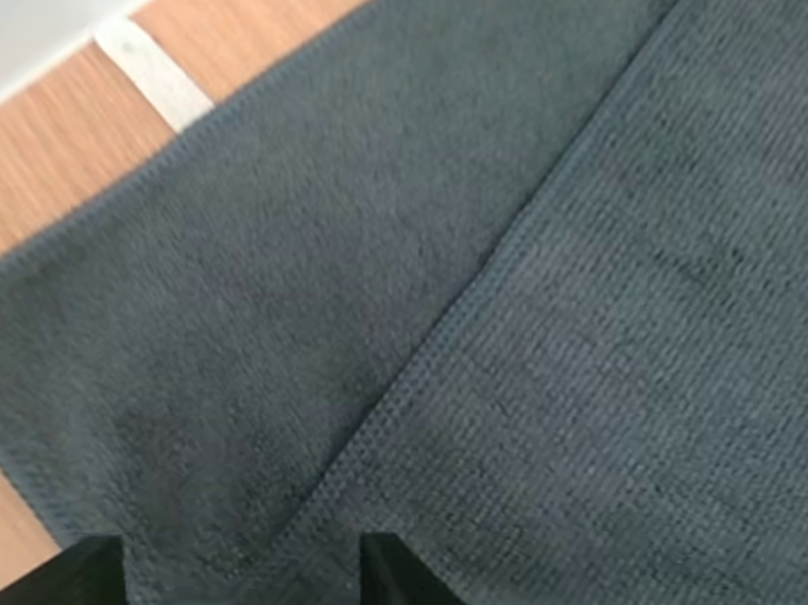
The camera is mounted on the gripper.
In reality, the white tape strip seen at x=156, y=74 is 0.4 inches wide.
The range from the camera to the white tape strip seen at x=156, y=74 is 6.3 inches.
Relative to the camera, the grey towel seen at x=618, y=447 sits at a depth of 5.8 inches.
